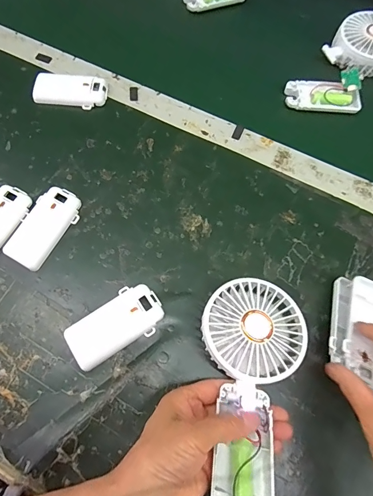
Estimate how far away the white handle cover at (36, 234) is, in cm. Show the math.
Edge pixels: (71, 192), (20, 264)
Physical size ~ 9.6 cm
Apparent size = sqrt((71 - 20)**2 + (264 - 192)**2) = 88 px
Focal length ~ 340 px
Depth = focal length * physical size / apparent size = 340 * 9.6 / 88 = 37.1 cm
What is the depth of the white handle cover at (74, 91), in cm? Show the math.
Edge pixels: (33, 86), (107, 95)
Physical size ~ 9.9 cm
Apparent size = sqrt((107 - 33)**2 + (95 - 86)**2) = 75 px
Depth = focal length * physical size / apparent size = 340 * 9.9 / 75 = 44.9 cm
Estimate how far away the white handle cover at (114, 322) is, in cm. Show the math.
Edge pixels: (71, 352), (156, 296)
Physical size ~ 9.8 cm
Apparent size = sqrt((156 - 71)**2 + (352 - 296)**2) = 102 px
Depth = focal length * physical size / apparent size = 340 * 9.8 / 102 = 32.7 cm
